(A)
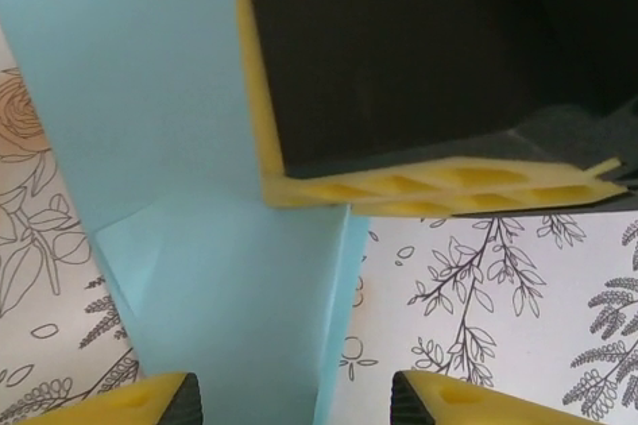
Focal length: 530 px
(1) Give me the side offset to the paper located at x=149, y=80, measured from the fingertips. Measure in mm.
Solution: Lining my fingers up with the paper located at x=149, y=80 takes a sideways move of 41 millimetres to the left.
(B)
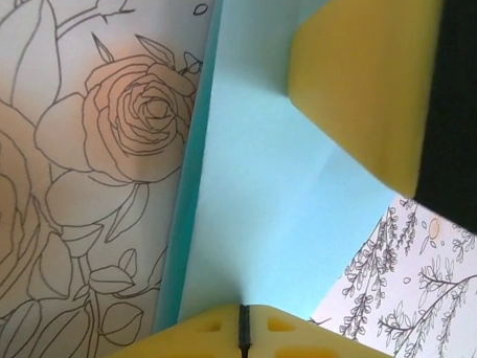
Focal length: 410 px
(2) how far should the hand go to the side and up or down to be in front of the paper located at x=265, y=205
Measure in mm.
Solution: For the TCP to aim directly at the paper located at x=265, y=205, the required in-plane correction is 5 millimetres to the right and 21 millimetres up.
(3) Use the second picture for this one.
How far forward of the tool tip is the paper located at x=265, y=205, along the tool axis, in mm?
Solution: Along the gripper's pointing direction, the paper located at x=265, y=205 lies ahead of the fingertips by 17 millimetres.
